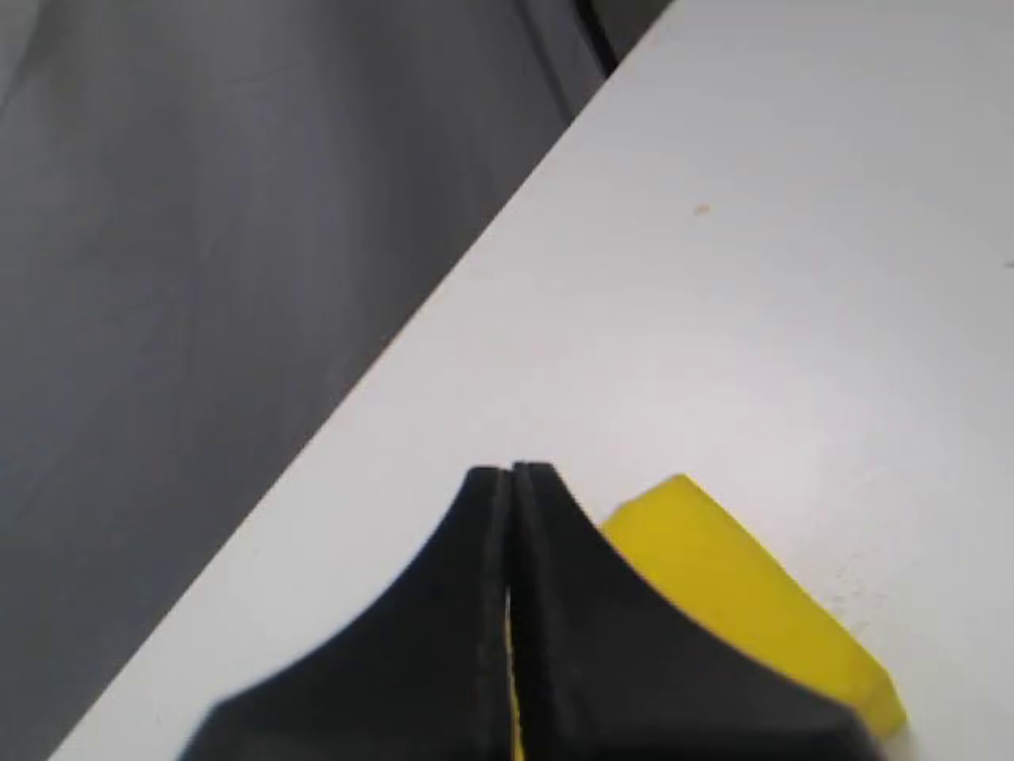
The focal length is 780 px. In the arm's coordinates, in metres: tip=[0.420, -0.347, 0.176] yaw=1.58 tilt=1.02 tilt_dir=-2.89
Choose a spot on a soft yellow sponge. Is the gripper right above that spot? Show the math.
Soft yellow sponge: pixel (691, 550)
Going straight down, the gripper lands at: (729, 753)
Offset right in the image ≈ 0.004 m
Offset up in the image ≈ 0.053 m
Image right, in the arm's axes = (cos(yaw), sin(yaw)) = (cos(1.58), sin(1.58)) = (-0.009, 1.000)
Image up, in the arm's axes = (-sin(yaw), cos(yaw)) = (-1.000, -0.009)
Move = offset right × image right + offset up × image up = 0.004 × (-0.009, 1.000) + 0.053 × (-1.000, -0.009) = (-0.053, 0.004) m
Goal = tip + move = (0.420, -0.347) + (-0.053, 0.004) = (0.367, -0.343) m
Distance to move = √((-0.053)² + 0.004²) = 0.053 m
Lined up (within 0.02 m)? 0.053 ≥ 0.02, so no
